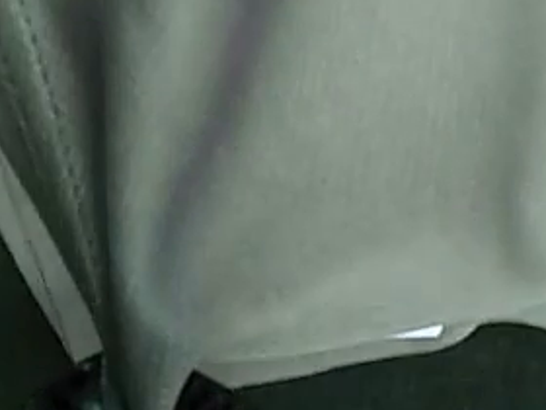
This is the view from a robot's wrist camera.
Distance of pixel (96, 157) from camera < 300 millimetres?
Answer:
Yep.
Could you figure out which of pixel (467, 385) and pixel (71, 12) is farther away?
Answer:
Pixel (467, 385).
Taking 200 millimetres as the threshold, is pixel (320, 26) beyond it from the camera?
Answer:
Nope.
